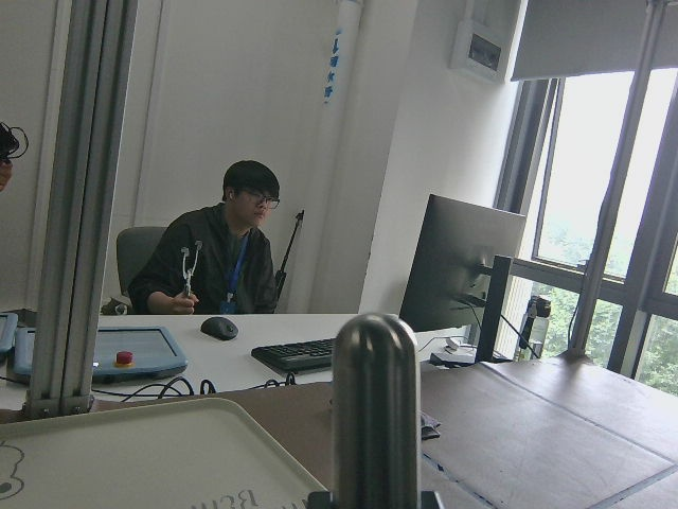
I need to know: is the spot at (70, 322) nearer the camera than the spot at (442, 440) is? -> Yes
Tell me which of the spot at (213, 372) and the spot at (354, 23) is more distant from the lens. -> The spot at (354, 23)
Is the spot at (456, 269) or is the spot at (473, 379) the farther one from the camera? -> The spot at (456, 269)
